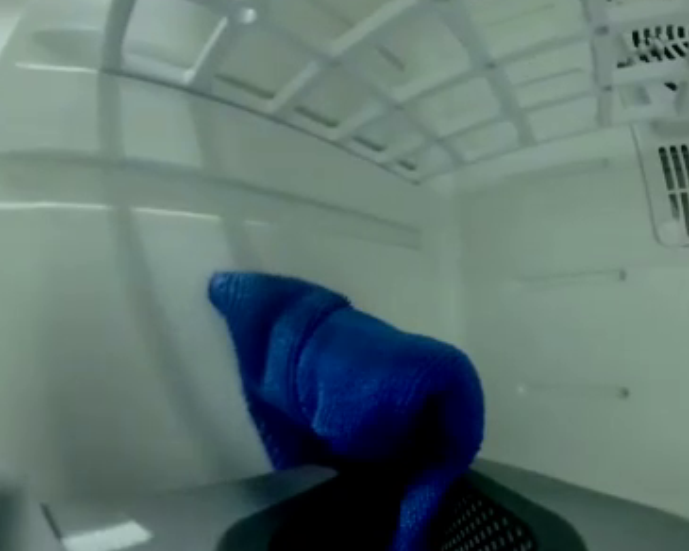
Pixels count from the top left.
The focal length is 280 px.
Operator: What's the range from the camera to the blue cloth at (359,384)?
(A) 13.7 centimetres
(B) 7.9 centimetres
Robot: (B) 7.9 centimetres
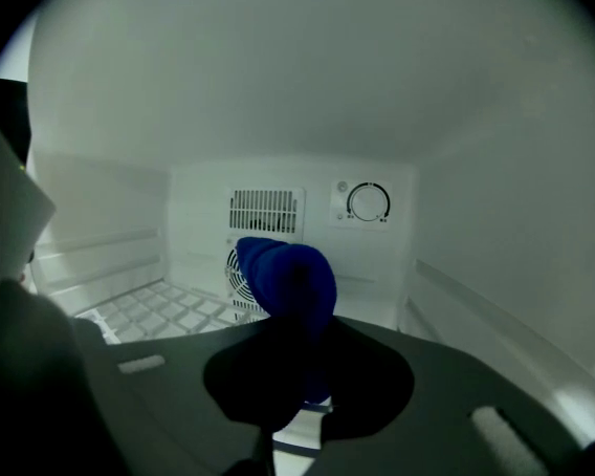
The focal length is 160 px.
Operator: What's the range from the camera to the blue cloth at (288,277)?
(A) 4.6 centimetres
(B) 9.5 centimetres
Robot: (B) 9.5 centimetres
